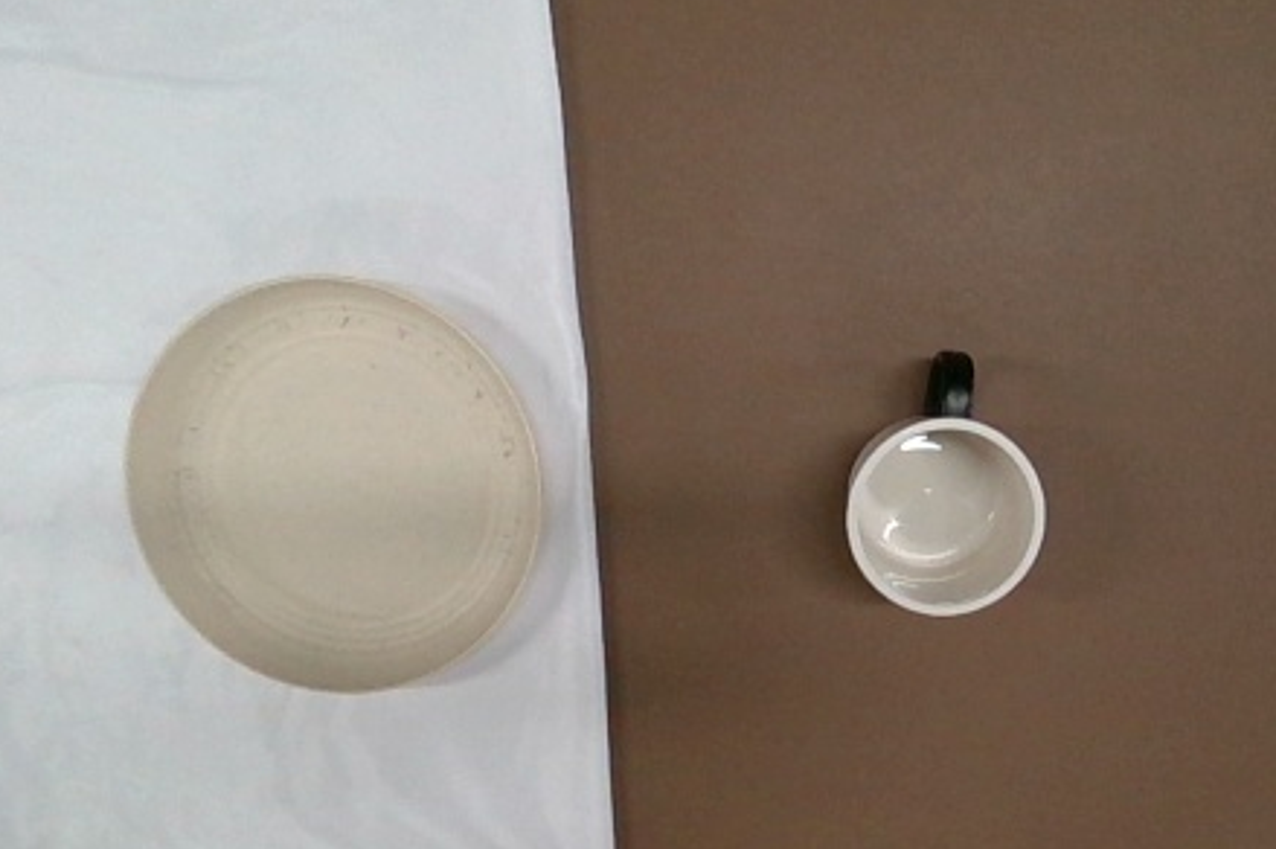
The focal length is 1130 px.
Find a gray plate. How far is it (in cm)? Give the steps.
Location: (335, 518)
Endpoints: (126, 485), (542, 485)
Size in the image = 542 - 126 = 416 px
Real size ≈ 22.7 cm
Depth = focal length · real size / size in the image = 1130 · 22.7 / 416 = 61.7 cm
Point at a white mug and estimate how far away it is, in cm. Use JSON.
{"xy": [946, 518], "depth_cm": 62.3}
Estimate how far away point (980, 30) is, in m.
0.58
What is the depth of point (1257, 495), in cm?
62.2
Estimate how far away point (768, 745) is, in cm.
65.3
